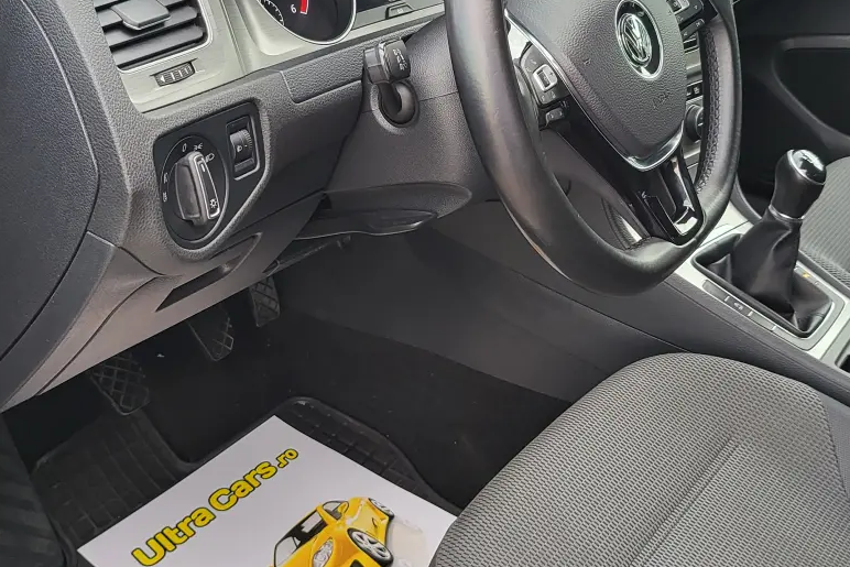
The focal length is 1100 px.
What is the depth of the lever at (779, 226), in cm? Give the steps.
Opposite edges: (804, 149), (771, 310)
Real span ≈ 16.9 cm
Apparent span = √((804 - 771)² + (310 - 149)²) = 164 px
Distance = focal length · real span / apparent span = 1100 · 16.9 / 164 = 113.4 cm
